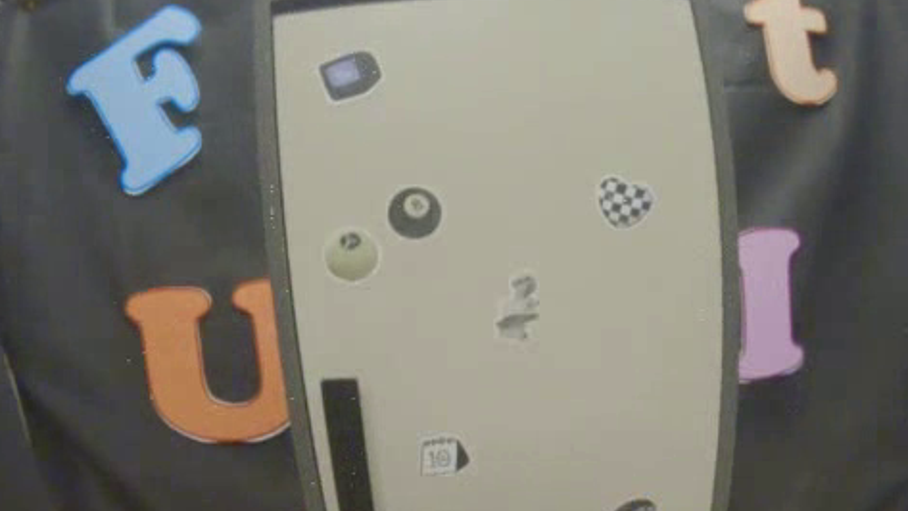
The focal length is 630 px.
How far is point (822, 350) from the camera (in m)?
1.054
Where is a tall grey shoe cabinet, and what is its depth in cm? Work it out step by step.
Location: (505, 352)
Opposite edges: (283, 360), (725, 311)
Size in the image = sqrt((725 - 283)**2 + (360 - 311)**2) = 445 px
Real size ~ 38.5 cm
Distance = focal length * real size / size in the image = 630 * 38.5 / 445 = 54.5 cm
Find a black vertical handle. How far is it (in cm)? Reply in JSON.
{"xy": [346, 452], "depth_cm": 53.7}
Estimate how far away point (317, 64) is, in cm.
47.9
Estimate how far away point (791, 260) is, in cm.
103.5
